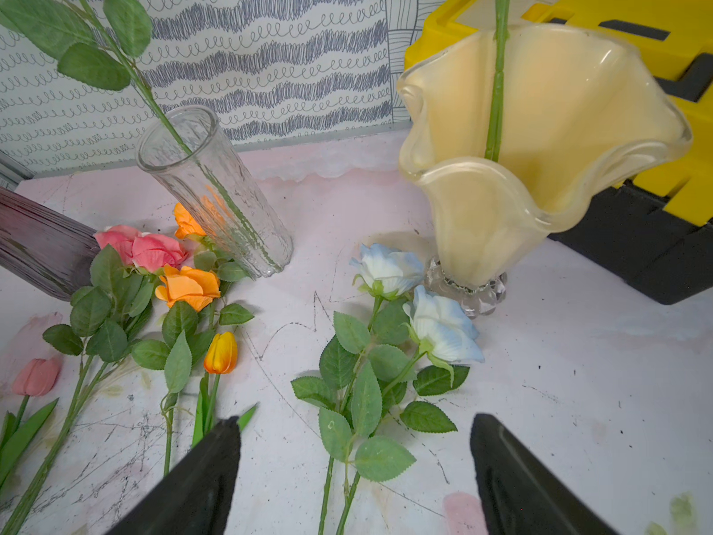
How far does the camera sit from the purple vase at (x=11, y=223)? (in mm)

around 343 mm

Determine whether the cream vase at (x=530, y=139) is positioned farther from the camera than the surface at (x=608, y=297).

no

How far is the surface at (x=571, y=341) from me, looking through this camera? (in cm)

around 31.8 cm

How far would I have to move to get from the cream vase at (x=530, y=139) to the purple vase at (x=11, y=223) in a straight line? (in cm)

around 55.0 cm

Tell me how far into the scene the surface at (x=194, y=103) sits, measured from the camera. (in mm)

around 501 mm

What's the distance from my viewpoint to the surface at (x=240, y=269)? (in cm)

around 40.9 cm

